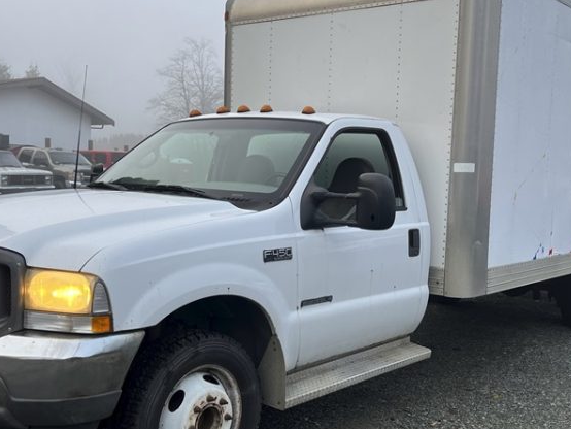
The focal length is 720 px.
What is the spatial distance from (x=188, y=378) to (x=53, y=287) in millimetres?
842

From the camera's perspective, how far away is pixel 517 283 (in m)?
5.57

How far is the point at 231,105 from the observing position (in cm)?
636

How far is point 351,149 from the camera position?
4577mm

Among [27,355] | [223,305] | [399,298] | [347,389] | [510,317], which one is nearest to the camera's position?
[27,355]

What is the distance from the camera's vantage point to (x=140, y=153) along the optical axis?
5.07 meters

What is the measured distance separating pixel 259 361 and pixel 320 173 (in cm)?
116

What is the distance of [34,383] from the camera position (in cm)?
300

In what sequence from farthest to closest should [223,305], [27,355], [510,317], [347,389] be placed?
[510,317], [347,389], [223,305], [27,355]

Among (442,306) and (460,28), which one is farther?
(442,306)

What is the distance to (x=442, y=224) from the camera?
4899 millimetres

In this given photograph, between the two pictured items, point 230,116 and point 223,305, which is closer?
point 223,305

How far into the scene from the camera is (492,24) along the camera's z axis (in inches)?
190

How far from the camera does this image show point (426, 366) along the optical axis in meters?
6.16

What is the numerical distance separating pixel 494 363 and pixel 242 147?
3.29 meters

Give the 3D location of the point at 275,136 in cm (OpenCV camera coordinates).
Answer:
(-6, -49, 452)

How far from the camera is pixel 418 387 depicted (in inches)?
221

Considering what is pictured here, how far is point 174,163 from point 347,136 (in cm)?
113

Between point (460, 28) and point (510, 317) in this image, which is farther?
point (510, 317)

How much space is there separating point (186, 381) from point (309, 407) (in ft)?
5.77

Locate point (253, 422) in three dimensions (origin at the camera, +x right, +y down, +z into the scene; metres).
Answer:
(-0.17, 1.11, 3.85)

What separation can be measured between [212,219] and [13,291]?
3.33 feet

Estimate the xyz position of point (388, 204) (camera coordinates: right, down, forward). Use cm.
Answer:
(55, -5, 389)
